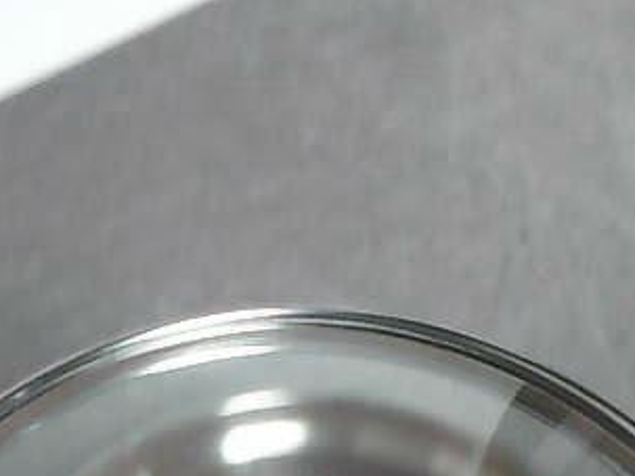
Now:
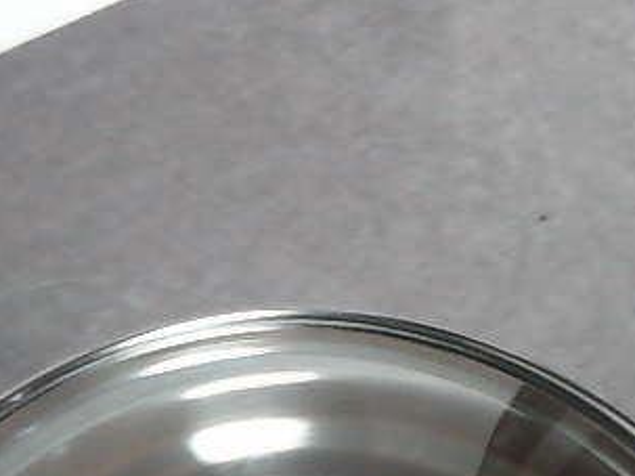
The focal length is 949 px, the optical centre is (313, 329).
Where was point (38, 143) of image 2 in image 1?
[72, 164]
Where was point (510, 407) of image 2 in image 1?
moved
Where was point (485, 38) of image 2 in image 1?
[476, 66]
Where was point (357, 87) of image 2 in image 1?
[359, 112]
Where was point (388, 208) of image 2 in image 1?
[385, 226]
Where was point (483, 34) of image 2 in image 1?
[475, 62]
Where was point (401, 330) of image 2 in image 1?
moved
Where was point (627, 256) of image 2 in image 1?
[597, 272]
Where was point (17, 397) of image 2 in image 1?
moved
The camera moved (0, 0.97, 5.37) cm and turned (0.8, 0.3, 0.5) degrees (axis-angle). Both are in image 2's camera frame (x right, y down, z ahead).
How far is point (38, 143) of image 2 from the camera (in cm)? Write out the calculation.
In image 1: (72, 164)
Lens distortion: small
Without the rotation = (72, 164) rotated by (-0.8, -0.3, -0.5) degrees = (66, 180)
Disparity in y = 180 − 143 = 37 px
Pixels from centre = 180 − 329 = -149 px
Depth = (focal length × move down − pixels from centre × move ahead) / disparity = (949 × 0.97 − (-149) × 5.37) / 37 = (920.53 − (-800.13)) / 37 = 1720.66 / 37 = 46.5 cm
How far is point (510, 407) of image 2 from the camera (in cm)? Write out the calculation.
In image 1: it moved, so can't triangulate
Depth ≈ 18.7 cm
